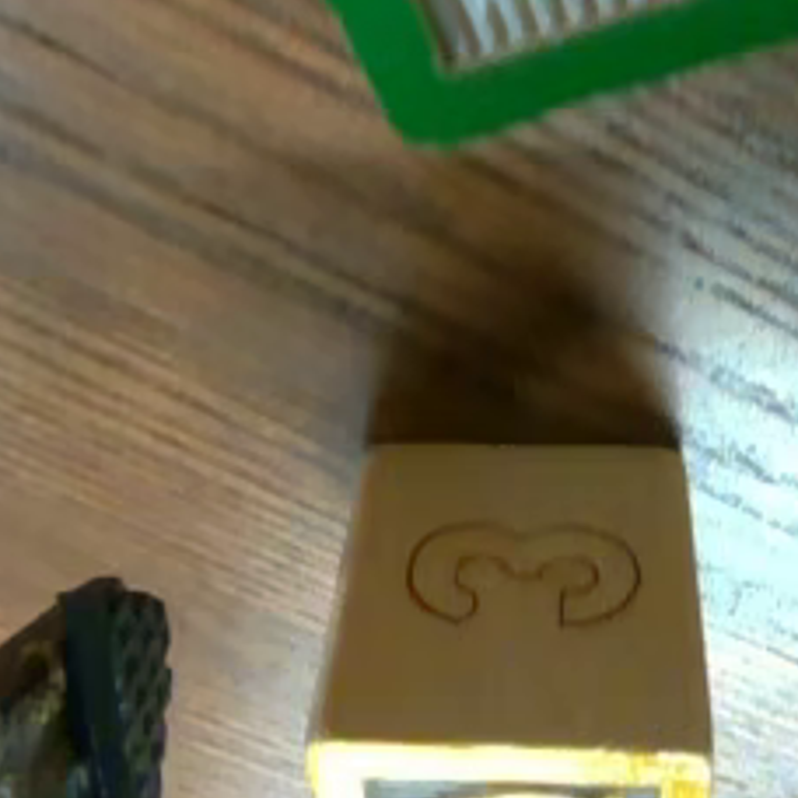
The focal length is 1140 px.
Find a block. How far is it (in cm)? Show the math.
Pixel: (509, 722)
Edge pixels: (330, 654), (701, 654)
Span in the image = 701 - 330 = 371 px
Physical span ≈ 2.7 cm
Distance from the camera = focal length * physical span / span in the image = 1140 * 2.7 / 371 = 8.3 cm
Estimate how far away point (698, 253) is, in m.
0.090
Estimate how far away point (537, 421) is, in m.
0.102
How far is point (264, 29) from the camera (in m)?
0.081
